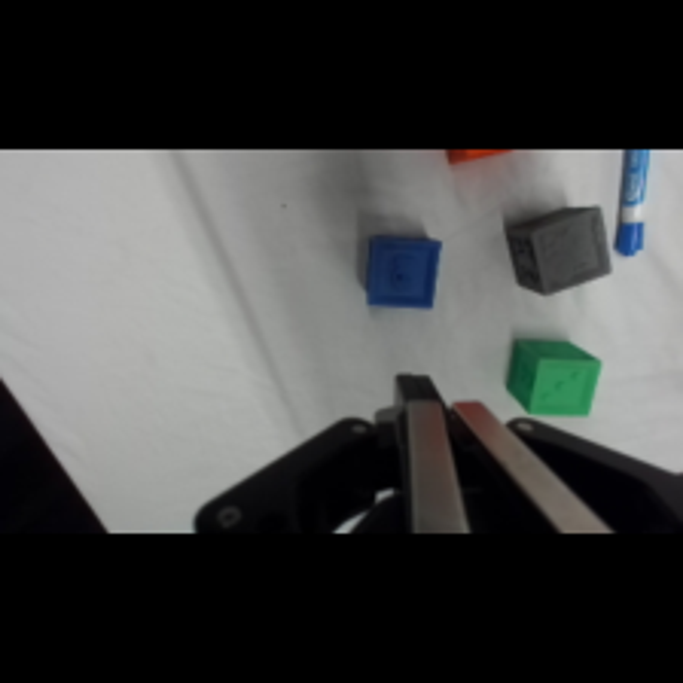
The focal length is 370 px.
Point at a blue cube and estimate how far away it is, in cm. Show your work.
Position in the image: (404, 269)
Opposite edges: (367, 271), (437, 271)
Size in the image = 437 - 367 = 70 px
Actual size ~ 5.7 cm
Depth = focal length * actual size / size in the image = 370 * 5.7 / 70 = 30.1 cm
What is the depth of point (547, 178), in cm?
32.3
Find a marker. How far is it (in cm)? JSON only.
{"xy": [632, 202], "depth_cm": 31.9}
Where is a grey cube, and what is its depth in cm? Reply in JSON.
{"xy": [559, 248], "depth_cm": 29.6}
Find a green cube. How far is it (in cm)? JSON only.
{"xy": [553, 376], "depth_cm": 33.0}
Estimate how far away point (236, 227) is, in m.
0.342
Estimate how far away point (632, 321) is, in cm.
36.1
